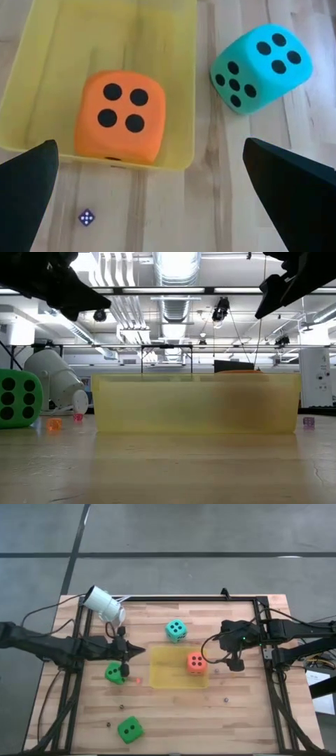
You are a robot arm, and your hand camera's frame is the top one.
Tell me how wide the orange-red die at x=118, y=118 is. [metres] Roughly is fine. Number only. 0.08
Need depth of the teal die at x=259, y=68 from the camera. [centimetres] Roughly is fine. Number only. 27
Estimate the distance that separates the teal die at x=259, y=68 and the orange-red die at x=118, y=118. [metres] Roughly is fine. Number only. 0.16
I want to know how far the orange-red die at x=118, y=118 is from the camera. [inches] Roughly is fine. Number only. 9
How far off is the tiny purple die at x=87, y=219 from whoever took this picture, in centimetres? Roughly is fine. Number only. 27
